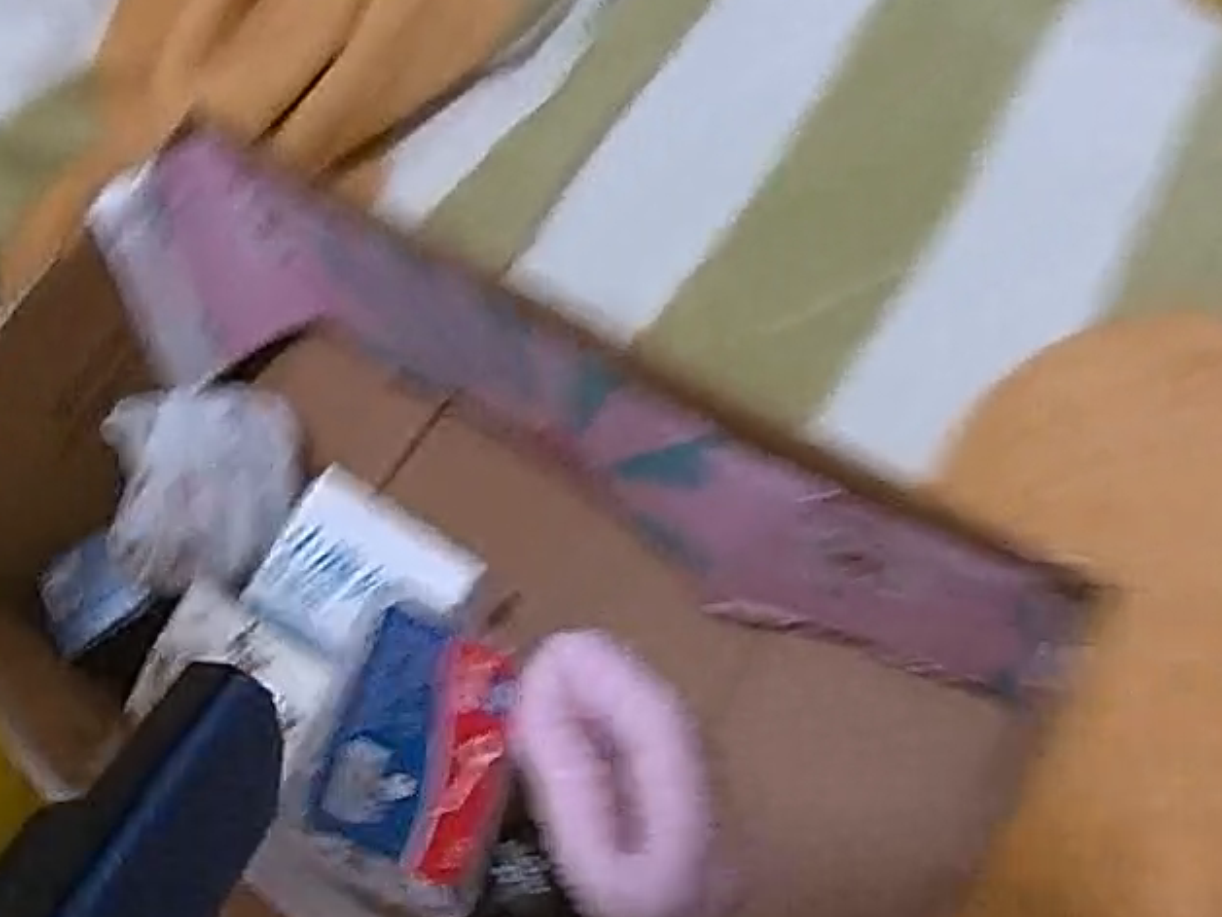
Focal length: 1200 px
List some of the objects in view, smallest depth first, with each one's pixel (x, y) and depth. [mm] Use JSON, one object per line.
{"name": "white small box", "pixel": [345, 553], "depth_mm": 328}
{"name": "crumpled clear plastic bag", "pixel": [213, 472], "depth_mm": 335}

